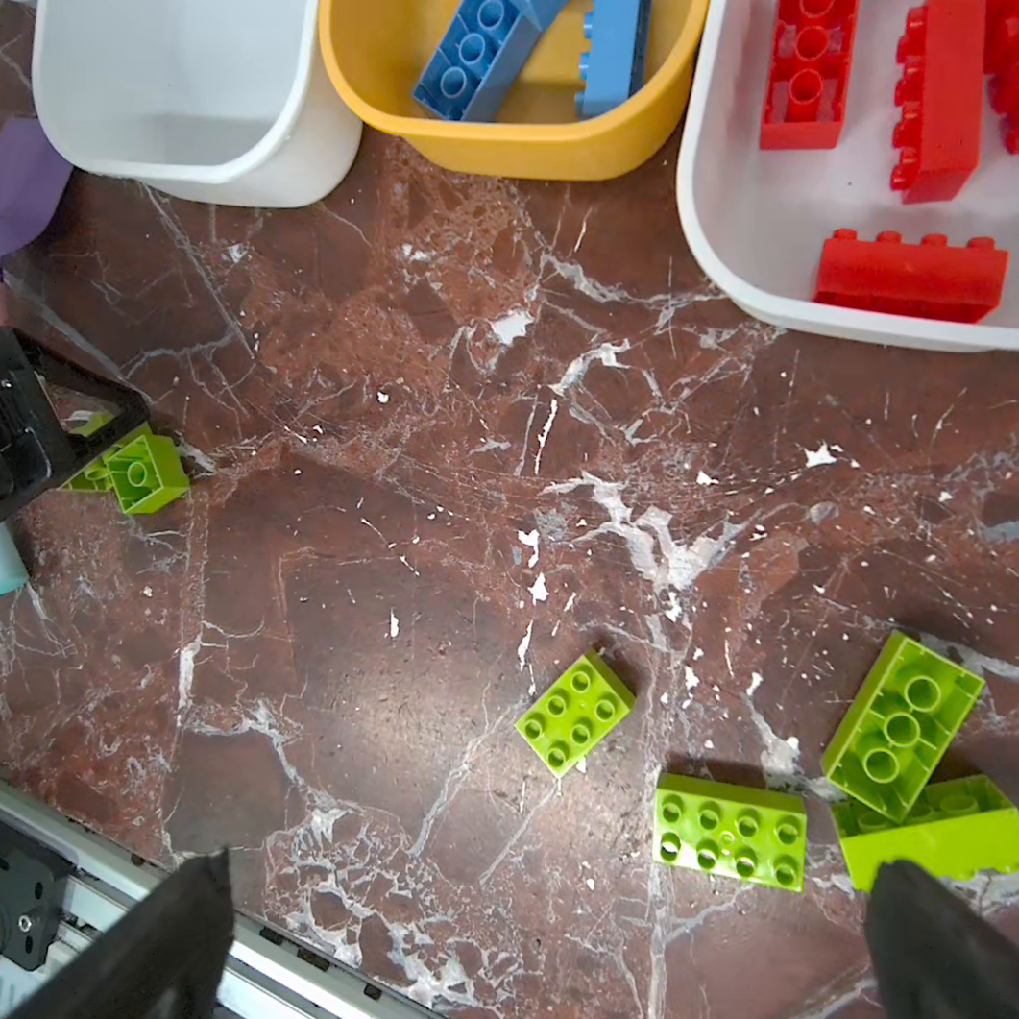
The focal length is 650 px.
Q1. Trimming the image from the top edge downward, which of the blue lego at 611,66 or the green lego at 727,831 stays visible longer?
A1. the green lego

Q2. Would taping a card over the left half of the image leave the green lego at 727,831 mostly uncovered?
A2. yes

